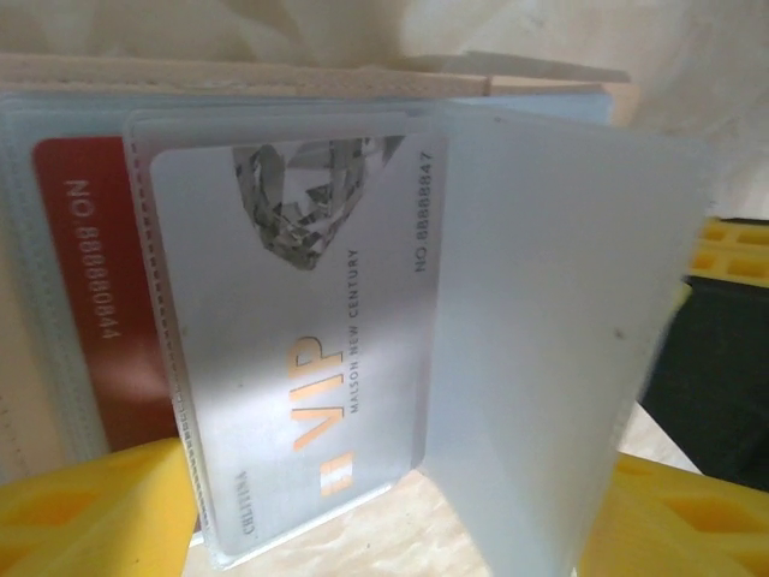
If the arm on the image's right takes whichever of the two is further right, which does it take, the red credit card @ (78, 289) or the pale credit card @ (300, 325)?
the pale credit card
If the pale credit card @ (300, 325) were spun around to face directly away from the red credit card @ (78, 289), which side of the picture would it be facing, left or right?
right
